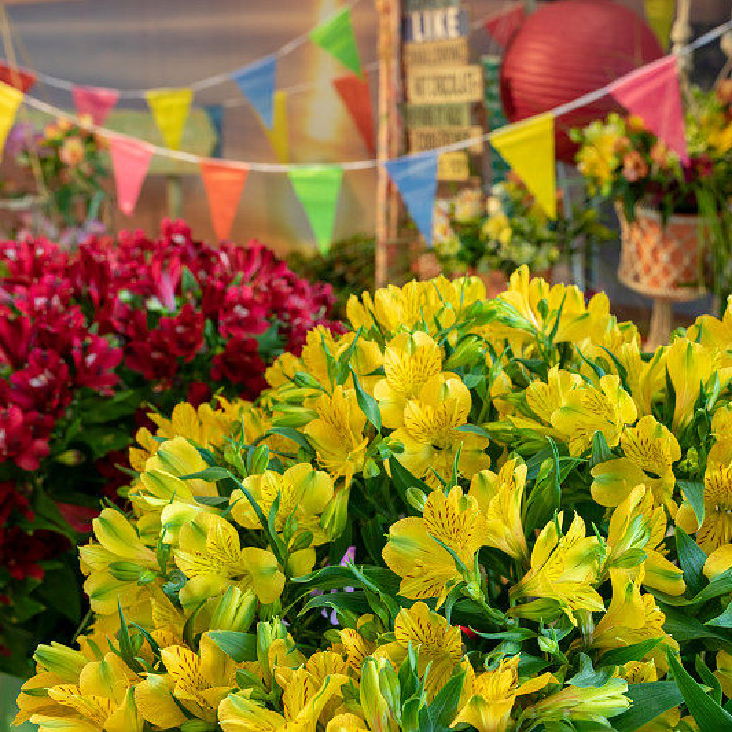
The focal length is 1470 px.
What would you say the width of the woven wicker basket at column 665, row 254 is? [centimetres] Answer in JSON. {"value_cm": 20}
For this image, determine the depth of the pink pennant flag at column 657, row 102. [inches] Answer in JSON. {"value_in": 112}
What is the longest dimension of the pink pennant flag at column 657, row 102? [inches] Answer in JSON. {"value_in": 8}
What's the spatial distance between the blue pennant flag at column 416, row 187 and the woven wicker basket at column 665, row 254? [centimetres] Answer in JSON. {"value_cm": 57}
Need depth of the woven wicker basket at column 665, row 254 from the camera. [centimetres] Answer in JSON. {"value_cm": 314}
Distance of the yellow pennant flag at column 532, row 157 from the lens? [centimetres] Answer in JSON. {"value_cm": 283}
